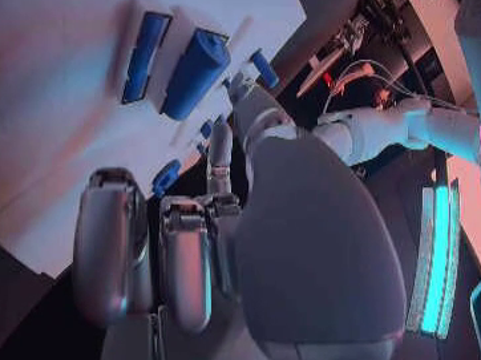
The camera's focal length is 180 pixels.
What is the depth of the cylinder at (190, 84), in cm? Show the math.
Actual span ≈ 6.4 cm
Opposite edges: (172, 119), (218, 35)
Span in the image = sqrt((218 - 172)^2 + (119 - 35)^2) = 96 px
Distance = focal length * actual span / span in the image = 180 * 6.4 / 96 = 12.0 cm
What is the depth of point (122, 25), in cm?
6.9
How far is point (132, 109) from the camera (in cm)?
12.6
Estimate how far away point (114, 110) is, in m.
0.110
